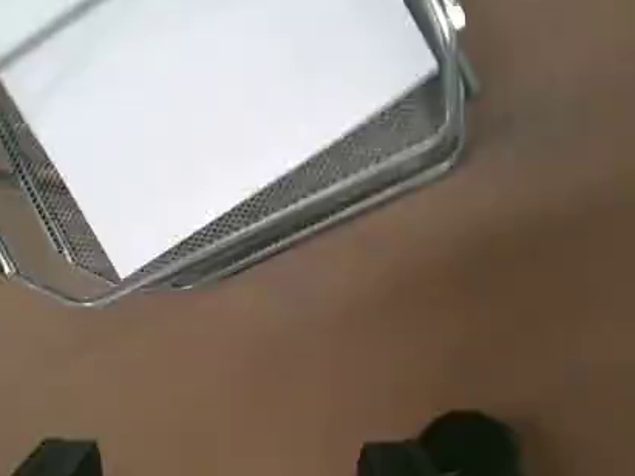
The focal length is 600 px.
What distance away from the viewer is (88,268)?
1.274 ft

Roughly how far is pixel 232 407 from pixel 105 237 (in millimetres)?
244

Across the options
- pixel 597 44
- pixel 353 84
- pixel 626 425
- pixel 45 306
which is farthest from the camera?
pixel 45 306

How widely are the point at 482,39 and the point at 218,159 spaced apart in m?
0.232

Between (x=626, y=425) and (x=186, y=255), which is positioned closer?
(x=186, y=255)

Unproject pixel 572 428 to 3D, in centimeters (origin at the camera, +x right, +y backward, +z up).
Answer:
(19.9, -47.6, -15.0)

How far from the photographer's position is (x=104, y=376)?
543 mm

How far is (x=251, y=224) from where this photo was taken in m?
0.329

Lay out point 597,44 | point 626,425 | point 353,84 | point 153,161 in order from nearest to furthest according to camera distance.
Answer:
point 353,84 → point 153,161 → point 597,44 → point 626,425

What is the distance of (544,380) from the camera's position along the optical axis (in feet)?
1.553

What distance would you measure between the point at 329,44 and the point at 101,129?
13.5 centimetres

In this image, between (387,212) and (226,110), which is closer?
(226,110)

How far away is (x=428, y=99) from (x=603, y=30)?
0.196 metres

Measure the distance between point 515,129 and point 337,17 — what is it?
20.4 centimetres

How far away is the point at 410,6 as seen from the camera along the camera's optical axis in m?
0.283

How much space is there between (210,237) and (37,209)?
0.428 feet

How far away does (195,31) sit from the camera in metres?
0.311

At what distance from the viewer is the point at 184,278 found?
467 mm

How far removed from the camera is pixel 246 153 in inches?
12.42

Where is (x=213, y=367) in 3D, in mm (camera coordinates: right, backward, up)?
(-92, -521, -115)

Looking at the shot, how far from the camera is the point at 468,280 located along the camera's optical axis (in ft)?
1.544

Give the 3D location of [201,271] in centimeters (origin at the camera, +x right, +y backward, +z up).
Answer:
(-9.2, -46.5, -2.6)

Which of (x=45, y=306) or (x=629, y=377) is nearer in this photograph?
(x=629, y=377)
